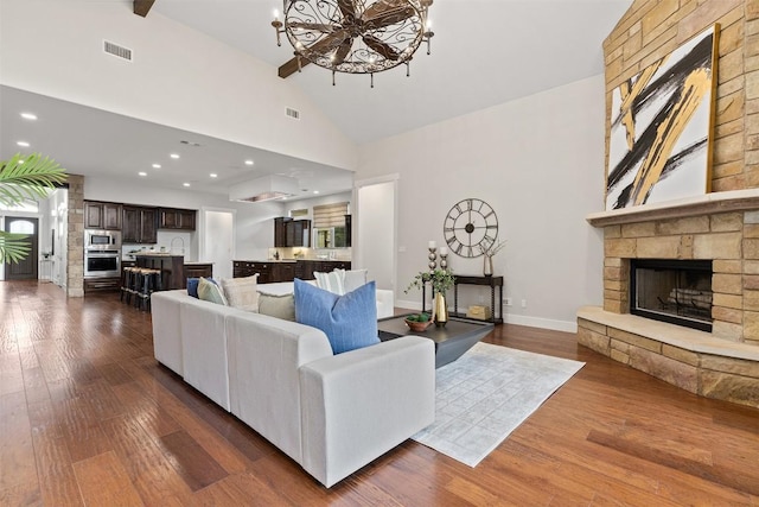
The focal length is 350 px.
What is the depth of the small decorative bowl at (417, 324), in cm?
307.2
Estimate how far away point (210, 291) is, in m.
2.898
